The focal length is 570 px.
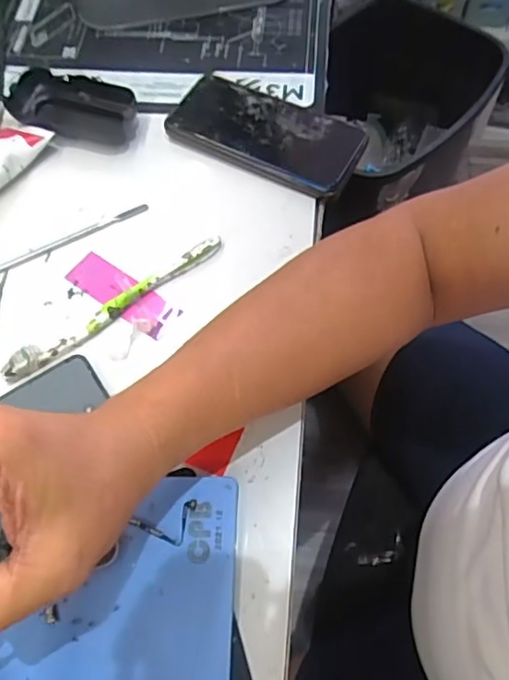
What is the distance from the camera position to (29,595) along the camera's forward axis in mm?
238

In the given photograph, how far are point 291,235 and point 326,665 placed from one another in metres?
0.42

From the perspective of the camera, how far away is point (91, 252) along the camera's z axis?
1.512 feet

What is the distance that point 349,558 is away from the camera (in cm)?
62.0

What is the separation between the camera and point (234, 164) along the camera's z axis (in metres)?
0.49

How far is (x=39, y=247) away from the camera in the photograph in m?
0.47

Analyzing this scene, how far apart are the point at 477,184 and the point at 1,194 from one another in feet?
1.25

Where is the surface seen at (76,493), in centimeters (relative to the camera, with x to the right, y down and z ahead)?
(-7.6, 6.8, 24.9)

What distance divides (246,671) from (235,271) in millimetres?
274

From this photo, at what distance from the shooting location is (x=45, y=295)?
448 mm

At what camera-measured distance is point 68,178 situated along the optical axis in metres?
0.50

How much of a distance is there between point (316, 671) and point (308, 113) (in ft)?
1.70

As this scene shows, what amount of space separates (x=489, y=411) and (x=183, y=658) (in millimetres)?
397

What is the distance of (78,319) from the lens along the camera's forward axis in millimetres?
432

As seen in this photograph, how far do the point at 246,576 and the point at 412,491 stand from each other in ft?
1.07

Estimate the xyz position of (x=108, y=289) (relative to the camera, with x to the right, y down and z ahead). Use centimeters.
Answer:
(-10.9, -3.6, 44.5)

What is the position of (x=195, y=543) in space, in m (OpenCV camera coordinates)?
(-0.034, 0.127, 0.344)

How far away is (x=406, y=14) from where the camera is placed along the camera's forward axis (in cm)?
99.8
